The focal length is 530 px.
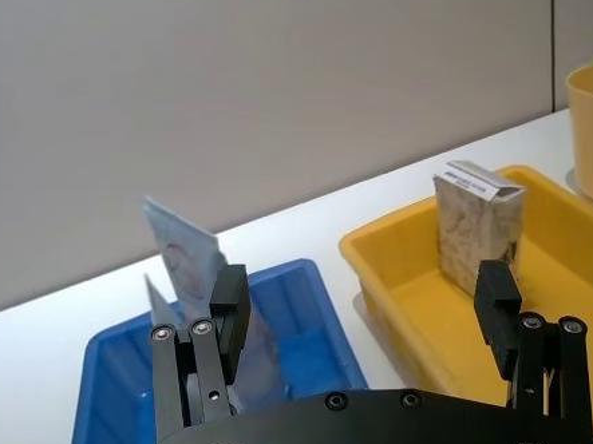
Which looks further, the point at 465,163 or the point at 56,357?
the point at 56,357

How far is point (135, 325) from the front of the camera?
430mm

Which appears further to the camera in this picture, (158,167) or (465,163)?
(158,167)

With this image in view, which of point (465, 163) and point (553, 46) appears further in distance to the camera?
point (553, 46)

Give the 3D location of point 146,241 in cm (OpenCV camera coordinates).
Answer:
(-16.1, 2.1, 58.5)

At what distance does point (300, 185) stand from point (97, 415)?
1.088 ft

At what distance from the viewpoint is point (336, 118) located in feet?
1.943

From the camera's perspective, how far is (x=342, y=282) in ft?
1.633

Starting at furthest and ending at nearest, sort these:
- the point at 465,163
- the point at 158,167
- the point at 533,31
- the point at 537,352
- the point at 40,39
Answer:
the point at 533,31 > the point at 158,167 > the point at 40,39 > the point at 465,163 > the point at 537,352

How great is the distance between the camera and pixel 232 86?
53.7 cm

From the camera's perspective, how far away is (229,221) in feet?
1.988

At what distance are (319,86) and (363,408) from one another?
486 millimetres

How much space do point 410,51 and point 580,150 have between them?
0.215 metres

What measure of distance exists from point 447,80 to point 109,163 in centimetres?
39.0

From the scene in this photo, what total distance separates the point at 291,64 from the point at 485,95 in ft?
0.861

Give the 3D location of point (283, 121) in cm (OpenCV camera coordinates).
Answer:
(-1.4, -10.9, 57.3)

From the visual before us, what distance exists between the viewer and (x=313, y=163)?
1.997 feet

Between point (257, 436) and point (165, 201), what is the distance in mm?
476

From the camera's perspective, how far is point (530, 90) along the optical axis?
665 mm

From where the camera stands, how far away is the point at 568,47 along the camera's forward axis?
652 mm

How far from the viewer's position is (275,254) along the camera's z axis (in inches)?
22.24

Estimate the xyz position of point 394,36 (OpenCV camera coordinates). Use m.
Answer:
(0.107, -0.204, 0.569)

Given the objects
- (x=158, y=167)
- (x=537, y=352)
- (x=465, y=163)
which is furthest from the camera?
(x=158, y=167)
